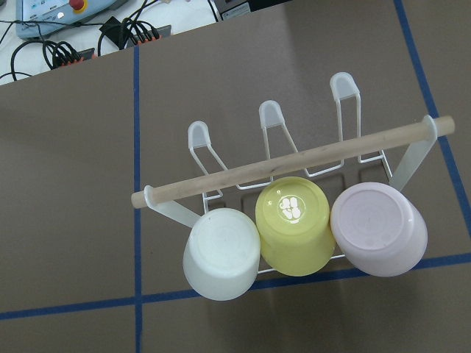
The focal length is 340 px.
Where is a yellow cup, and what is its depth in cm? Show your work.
Location: (291, 209)
Opposite edges: (259, 232), (328, 220)
Span in the image = √((328 - 259)² + (232 - 220)²) = 70 px
Real span ≈ 5.3 cm
Depth = focal length · real span / span in the image = 340 · 5.3 / 70 = 25.7 cm
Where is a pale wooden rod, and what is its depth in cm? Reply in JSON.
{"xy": [405, 135], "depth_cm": 24.1}
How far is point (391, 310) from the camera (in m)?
0.363
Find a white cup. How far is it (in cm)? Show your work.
Location: (378, 228)
Opposite edges: (342, 193), (413, 265)
Span in the image = √((413 - 342)² + (265 - 193)²) = 101 px
Real span ≈ 7.7 cm
Depth = focal length · real span / span in the image = 340 · 7.7 / 101 = 25.9 cm
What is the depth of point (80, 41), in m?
0.743
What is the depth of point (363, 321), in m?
0.366
